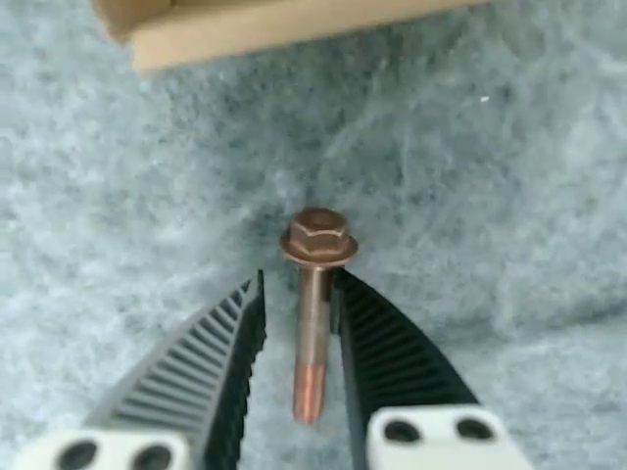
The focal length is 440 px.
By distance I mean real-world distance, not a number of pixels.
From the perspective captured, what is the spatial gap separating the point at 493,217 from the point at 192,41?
0.287 feet

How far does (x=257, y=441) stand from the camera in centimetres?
15.7

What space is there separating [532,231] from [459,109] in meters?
0.040

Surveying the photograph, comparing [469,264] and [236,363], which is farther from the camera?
[469,264]

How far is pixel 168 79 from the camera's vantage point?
110 mm

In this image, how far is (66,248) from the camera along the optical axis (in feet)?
0.426

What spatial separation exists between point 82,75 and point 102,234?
0.043 m

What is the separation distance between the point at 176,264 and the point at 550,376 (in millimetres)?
123

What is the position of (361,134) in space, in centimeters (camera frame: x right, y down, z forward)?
(1.3, -2.7, 11.3)

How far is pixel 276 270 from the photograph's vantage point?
0.131 m

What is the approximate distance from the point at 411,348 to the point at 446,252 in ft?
0.130

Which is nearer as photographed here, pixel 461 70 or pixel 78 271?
pixel 461 70

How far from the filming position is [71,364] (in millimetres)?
145

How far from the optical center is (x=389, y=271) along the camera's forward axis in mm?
129

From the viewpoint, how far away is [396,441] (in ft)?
0.248

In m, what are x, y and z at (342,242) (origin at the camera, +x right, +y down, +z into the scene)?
(0.008, 0.000, 0.111)

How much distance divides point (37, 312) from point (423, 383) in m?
0.119

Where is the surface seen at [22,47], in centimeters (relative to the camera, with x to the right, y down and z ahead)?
(-7.2, -4.8, 10.9)

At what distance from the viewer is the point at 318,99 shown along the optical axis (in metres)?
0.110

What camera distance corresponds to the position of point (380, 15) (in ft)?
0.244
